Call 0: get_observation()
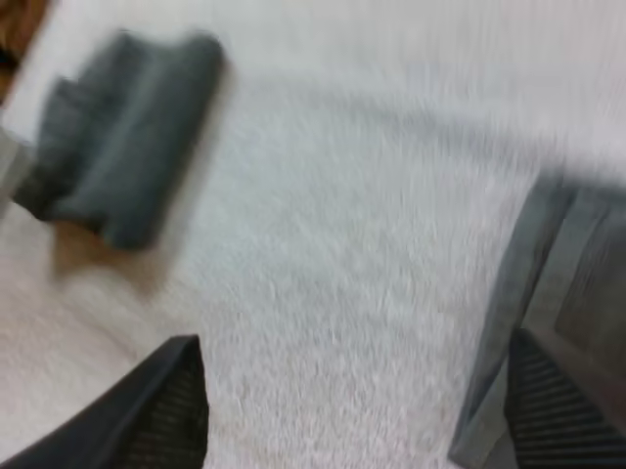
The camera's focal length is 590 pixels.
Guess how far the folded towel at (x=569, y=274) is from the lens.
299 mm
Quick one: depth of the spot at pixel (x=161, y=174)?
433 mm
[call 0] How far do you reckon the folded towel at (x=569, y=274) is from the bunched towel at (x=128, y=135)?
307 mm
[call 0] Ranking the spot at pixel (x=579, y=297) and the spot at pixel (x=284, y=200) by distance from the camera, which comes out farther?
the spot at pixel (x=284, y=200)
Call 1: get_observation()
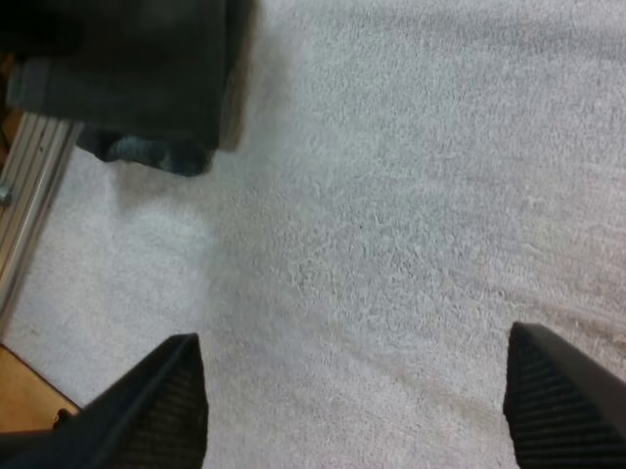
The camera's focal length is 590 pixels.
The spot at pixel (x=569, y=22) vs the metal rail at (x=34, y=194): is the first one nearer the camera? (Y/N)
Y
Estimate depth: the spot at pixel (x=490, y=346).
338 mm
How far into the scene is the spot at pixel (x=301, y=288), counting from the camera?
416 mm
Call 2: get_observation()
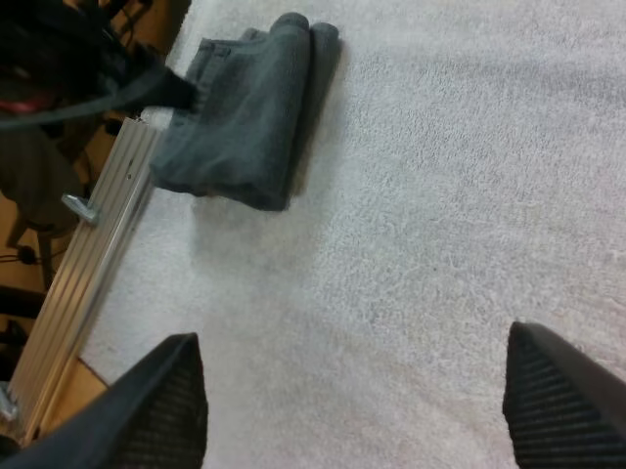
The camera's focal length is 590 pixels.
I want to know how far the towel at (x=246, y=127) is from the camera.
506 mm
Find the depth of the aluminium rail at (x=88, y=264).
655 mm
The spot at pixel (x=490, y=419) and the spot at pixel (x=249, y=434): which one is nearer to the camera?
the spot at pixel (x=490, y=419)
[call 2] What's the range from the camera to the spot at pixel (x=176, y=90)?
488 mm
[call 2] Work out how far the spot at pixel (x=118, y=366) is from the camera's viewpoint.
589 mm
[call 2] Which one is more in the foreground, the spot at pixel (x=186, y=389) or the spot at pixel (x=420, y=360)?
the spot at pixel (x=186, y=389)
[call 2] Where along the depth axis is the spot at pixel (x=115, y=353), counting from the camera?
597 mm
